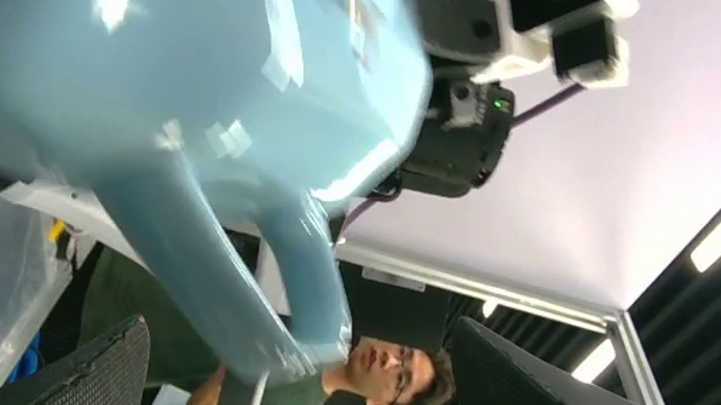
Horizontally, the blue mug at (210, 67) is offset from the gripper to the left.
